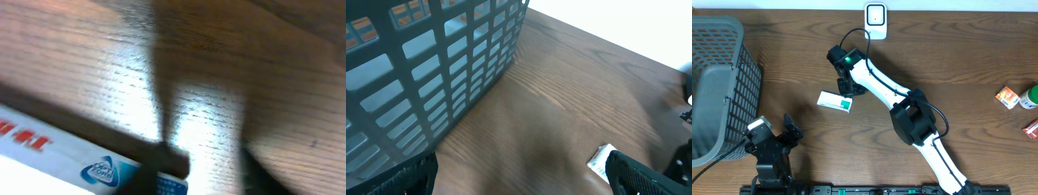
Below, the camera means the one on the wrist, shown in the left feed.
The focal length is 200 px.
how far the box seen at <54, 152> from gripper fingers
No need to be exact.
6 centimeters
